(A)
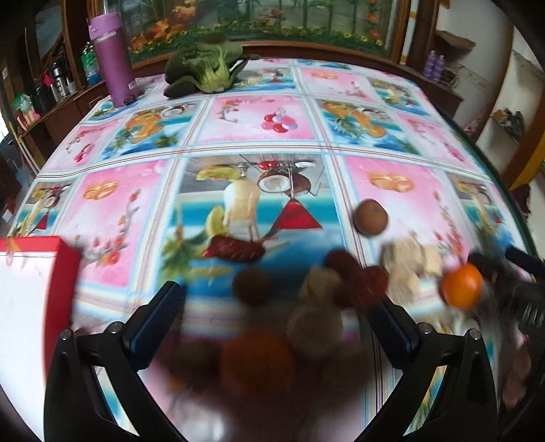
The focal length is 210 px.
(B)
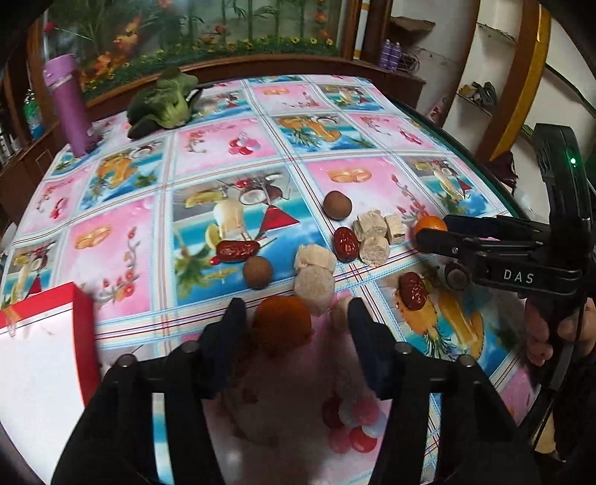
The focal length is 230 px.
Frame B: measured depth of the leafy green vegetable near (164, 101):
0.237 m
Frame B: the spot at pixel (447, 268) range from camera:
0.174 m
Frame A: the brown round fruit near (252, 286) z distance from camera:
0.098 m
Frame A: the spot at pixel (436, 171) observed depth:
0.181 m
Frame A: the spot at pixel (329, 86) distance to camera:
0.296 m
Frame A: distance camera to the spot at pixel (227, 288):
0.112 m
